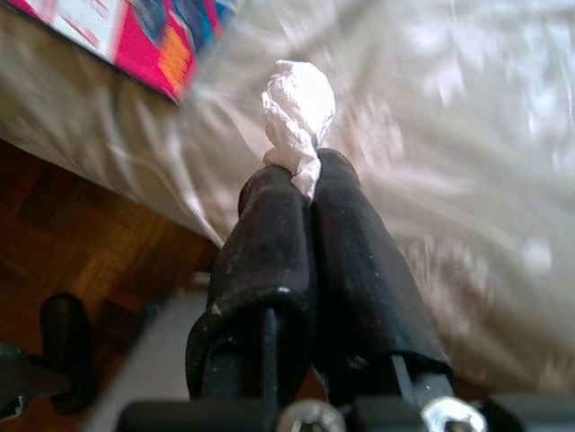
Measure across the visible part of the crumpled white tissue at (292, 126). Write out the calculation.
Physical size: about 1.5 cm
Edge pixels: (266, 120), (324, 134)
Apparent size = sqrt((324 - 266)^2 + (134 - 120)^2) = 60 px
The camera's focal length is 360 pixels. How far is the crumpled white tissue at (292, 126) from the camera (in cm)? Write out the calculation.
Depth = focal length * physical size / apparent size = 360 * 1.5 / 60 = 9.0 cm
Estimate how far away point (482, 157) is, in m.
0.264
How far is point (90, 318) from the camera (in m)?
0.807
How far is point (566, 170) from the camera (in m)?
0.270
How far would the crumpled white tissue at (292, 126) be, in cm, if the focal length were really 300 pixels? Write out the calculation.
Depth = focal length * physical size / apparent size = 300 * 1.5 / 60 = 7.5 cm
